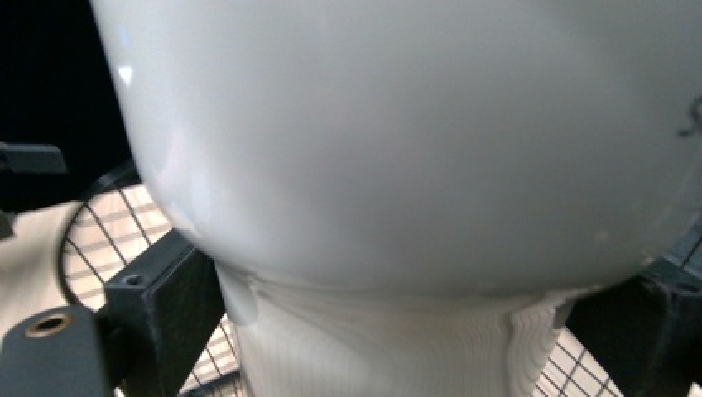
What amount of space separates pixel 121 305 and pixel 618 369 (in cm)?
9.3

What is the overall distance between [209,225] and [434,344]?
4.5 centimetres

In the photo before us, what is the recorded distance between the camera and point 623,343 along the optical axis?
6.8 cm

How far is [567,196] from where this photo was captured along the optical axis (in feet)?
0.162

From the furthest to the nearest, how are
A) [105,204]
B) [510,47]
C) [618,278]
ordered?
[105,204]
[618,278]
[510,47]

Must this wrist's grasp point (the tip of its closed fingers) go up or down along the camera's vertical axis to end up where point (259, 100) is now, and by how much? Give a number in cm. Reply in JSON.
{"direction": "up", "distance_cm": 1.9}

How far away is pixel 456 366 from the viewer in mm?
70

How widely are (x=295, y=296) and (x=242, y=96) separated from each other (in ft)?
0.116

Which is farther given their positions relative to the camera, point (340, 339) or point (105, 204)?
point (105, 204)

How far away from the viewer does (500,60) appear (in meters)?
0.042

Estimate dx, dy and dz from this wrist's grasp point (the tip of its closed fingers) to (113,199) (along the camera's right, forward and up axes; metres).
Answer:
(-0.297, 0.322, 0.005)

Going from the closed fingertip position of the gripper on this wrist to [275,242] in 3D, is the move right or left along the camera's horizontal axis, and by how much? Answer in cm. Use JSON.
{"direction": "left", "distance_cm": 2.0}

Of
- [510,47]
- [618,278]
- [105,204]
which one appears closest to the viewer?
[510,47]

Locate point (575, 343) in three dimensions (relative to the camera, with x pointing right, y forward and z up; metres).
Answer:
(0.156, 0.248, -0.101)

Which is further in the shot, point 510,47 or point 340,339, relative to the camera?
point 340,339

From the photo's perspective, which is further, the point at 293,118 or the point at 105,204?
the point at 105,204

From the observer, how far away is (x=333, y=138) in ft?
0.153

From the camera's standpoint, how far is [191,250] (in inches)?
2.86

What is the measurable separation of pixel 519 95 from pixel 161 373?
0.240 feet

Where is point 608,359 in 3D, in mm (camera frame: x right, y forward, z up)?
(52, 72, -33)

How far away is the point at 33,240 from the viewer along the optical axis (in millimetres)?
372

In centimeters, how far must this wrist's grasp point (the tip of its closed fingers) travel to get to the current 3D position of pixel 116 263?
32.8

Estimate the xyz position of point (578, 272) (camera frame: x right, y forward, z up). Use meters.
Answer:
(0.036, 0.057, -0.012)

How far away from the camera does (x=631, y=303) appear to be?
65mm

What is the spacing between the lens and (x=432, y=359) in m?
0.068

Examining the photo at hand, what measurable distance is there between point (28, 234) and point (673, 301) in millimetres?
514
